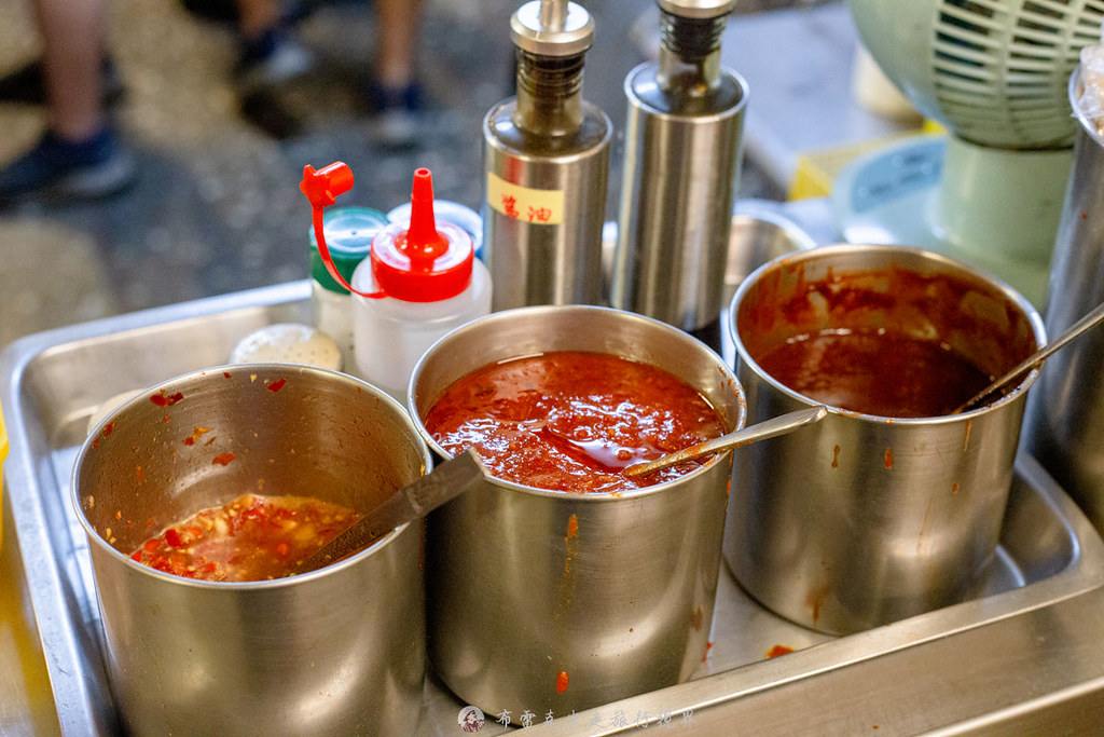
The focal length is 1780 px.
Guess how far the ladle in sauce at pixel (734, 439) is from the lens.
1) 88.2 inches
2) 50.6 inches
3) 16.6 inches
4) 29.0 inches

4)

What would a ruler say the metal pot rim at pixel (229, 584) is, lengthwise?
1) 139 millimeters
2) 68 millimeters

1)

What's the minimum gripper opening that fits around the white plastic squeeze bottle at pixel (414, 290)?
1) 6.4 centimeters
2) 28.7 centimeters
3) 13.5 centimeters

1)

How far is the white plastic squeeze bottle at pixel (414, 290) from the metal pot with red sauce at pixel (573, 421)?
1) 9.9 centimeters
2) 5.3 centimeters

1)

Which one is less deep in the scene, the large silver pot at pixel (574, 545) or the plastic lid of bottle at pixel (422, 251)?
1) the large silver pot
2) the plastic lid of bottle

1)

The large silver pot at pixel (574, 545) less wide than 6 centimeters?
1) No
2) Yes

1)

